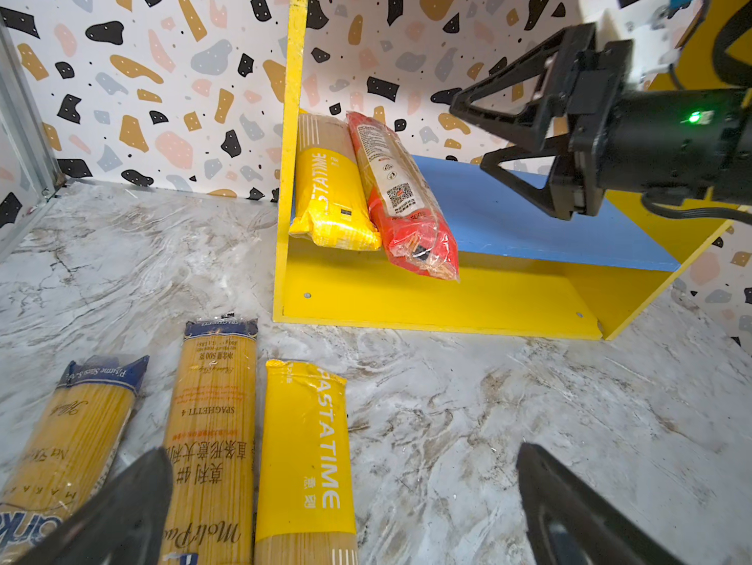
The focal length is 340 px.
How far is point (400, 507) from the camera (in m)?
0.310
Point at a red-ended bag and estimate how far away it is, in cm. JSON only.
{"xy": [406, 213], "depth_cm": 32.2}
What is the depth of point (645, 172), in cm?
20.9
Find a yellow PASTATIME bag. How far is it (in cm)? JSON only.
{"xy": [307, 527], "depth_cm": 26.2}
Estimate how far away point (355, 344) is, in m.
0.431
